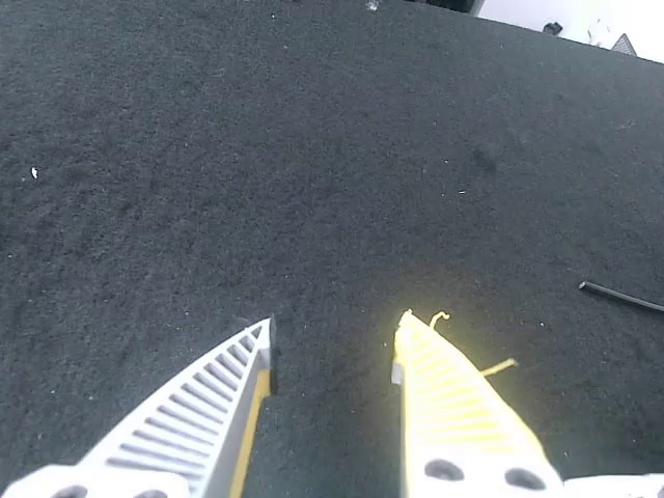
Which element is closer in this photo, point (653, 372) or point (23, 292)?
point (23, 292)

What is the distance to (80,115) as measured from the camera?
248 millimetres

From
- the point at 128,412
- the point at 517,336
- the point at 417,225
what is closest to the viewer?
the point at 128,412

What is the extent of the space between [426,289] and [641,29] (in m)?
0.780

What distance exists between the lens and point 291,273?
21.6 centimetres

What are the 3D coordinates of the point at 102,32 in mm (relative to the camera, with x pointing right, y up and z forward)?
(-133, 129, 290)

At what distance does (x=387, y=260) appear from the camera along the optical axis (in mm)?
230

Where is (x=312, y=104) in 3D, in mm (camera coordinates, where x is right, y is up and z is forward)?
(-5, 84, 286)

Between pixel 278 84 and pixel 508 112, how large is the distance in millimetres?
154

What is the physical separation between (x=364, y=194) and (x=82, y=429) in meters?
0.165

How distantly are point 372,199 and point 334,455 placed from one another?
129 millimetres

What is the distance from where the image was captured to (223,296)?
20.4 cm

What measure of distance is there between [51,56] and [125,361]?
7.60 inches

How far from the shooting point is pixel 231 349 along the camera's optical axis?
11.5 centimetres

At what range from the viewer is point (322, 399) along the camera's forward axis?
0.613 feet

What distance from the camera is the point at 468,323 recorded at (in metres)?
0.217

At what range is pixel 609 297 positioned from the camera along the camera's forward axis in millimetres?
240

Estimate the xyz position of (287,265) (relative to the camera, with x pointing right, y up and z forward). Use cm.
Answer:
(-1.5, -1.0, 21.9)

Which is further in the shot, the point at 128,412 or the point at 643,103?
the point at 643,103

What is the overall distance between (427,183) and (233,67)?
139 mm

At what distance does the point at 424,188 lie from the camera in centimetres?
26.2

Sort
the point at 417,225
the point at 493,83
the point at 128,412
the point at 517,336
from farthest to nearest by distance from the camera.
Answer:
the point at 493,83, the point at 417,225, the point at 517,336, the point at 128,412

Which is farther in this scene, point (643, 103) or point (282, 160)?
point (643, 103)
